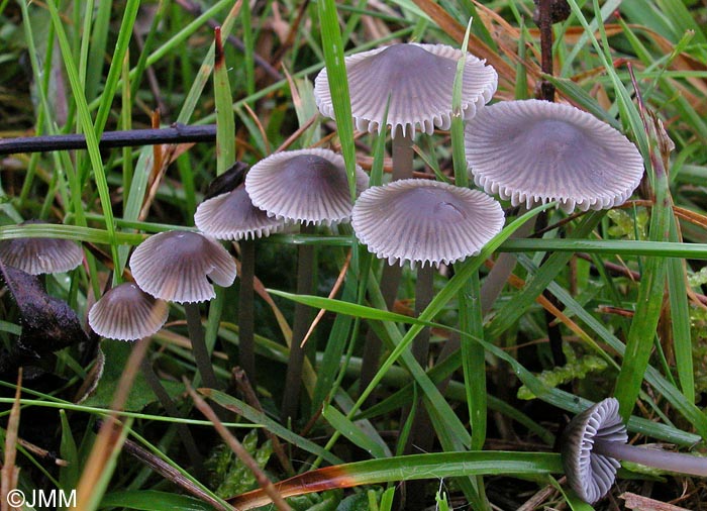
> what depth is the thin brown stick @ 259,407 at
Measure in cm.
13.3 cm
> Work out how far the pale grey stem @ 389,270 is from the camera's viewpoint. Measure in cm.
13.6 cm
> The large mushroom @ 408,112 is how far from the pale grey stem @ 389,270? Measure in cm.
2.5 cm
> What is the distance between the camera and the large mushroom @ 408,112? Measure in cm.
11.8 cm
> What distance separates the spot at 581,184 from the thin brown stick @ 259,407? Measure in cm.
4.9 cm
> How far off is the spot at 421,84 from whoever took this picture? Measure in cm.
12.0 cm
